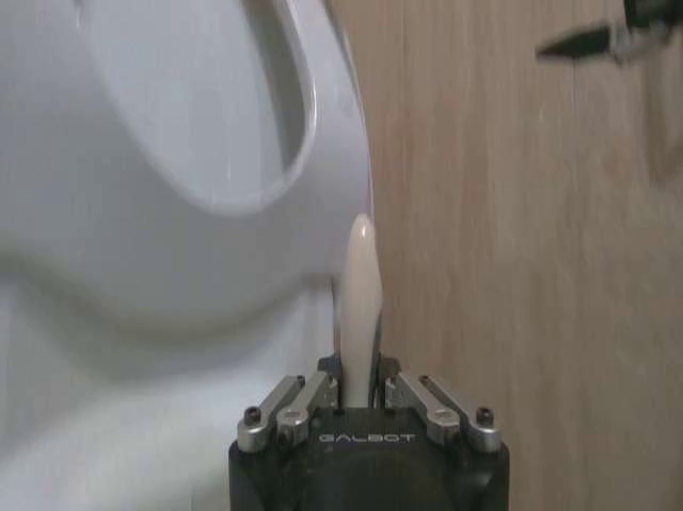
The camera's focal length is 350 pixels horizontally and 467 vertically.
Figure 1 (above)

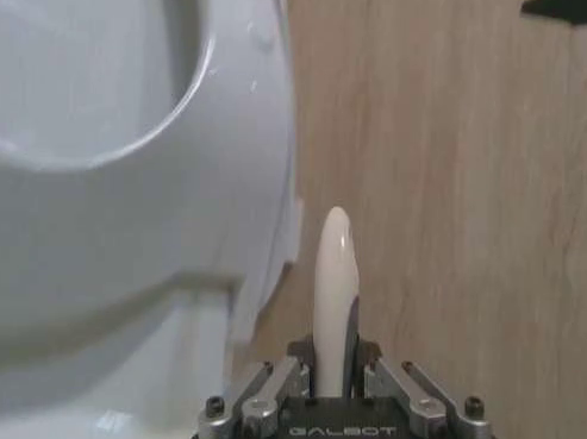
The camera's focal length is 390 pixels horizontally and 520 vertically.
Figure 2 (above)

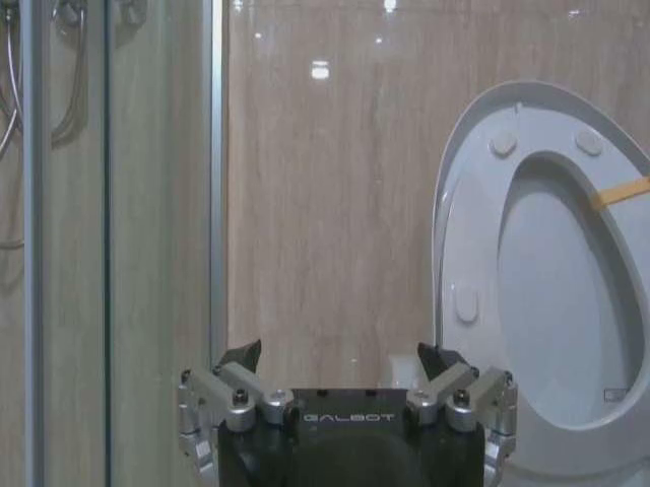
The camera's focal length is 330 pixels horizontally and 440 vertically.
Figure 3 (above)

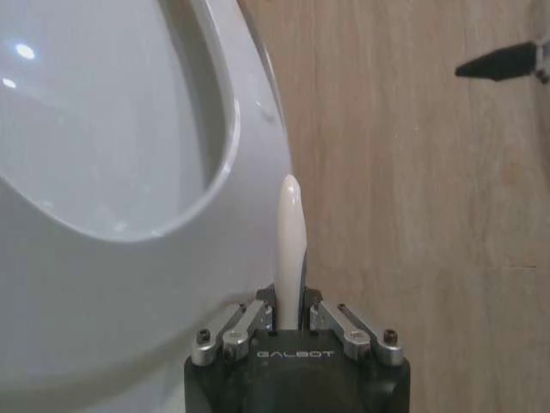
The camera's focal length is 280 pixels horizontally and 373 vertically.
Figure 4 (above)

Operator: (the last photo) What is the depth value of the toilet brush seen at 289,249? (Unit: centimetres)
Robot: 18
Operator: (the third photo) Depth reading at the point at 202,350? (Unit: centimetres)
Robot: 71
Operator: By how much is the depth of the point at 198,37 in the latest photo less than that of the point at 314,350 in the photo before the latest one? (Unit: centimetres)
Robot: 45
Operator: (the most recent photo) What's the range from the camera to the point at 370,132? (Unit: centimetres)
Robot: 59
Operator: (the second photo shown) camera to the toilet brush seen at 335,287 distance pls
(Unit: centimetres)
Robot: 18
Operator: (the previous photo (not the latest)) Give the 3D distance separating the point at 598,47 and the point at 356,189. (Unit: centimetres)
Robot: 65
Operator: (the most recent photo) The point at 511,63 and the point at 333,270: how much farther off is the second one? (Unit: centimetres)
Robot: 34
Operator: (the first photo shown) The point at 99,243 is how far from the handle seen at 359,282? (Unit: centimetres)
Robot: 16
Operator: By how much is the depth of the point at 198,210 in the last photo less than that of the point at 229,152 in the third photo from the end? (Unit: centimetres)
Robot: 7
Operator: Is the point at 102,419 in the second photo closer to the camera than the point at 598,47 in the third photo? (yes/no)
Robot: Yes
